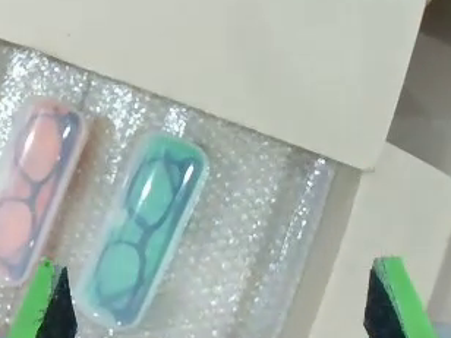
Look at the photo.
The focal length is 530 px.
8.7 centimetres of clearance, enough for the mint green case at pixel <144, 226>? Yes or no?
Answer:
yes
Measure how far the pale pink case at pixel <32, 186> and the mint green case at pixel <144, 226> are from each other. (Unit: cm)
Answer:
11 centimetres
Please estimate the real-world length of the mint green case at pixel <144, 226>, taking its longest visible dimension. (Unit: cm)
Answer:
16 centimetres
